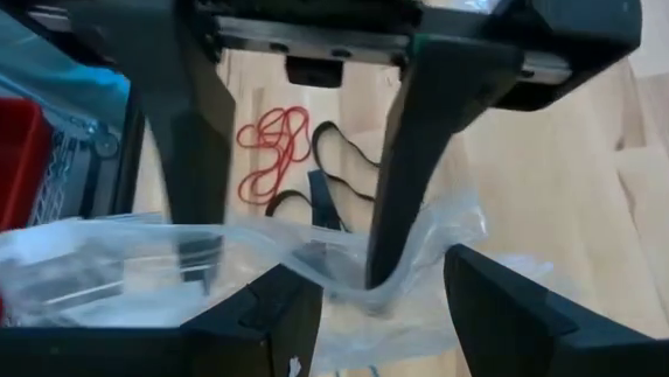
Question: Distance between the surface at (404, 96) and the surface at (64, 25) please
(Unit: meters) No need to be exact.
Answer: 0.09 meters.

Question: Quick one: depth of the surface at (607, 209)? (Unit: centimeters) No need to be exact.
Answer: 33 centimeters.

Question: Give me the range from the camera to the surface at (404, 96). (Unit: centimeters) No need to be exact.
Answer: 10 centimeters.

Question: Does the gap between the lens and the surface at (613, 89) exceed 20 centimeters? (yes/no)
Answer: Yes.

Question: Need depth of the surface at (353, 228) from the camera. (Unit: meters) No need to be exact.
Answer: 0.41 meters.

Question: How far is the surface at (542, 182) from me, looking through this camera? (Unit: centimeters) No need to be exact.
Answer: 36 centimeters.

